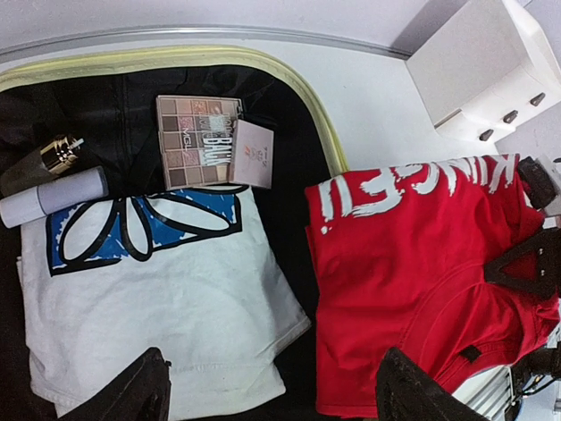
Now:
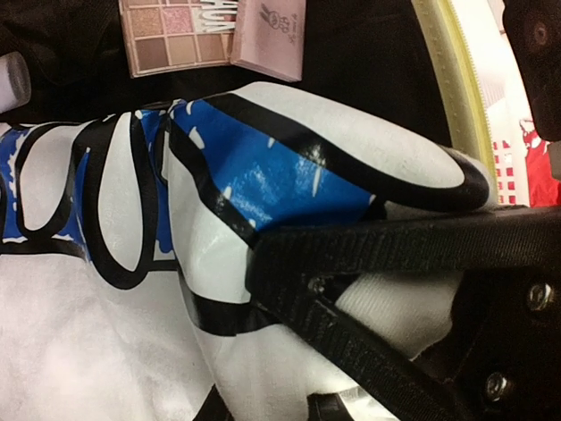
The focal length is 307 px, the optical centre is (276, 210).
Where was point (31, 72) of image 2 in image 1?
[106, 180]
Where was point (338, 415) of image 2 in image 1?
on the gripper
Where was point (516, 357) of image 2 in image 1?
on the gripper
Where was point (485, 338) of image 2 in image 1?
on the gripper
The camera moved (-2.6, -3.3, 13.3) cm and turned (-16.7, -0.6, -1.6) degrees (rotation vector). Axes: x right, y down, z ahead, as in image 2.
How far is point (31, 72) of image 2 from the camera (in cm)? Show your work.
In image 1: (106, 180)
Lens distortion: too large to triangulate
Depth: about 12.4 cm
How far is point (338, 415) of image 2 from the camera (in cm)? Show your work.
In image 1: it moves with the camera, so can't triangulate
Depth: about 5.9 cm
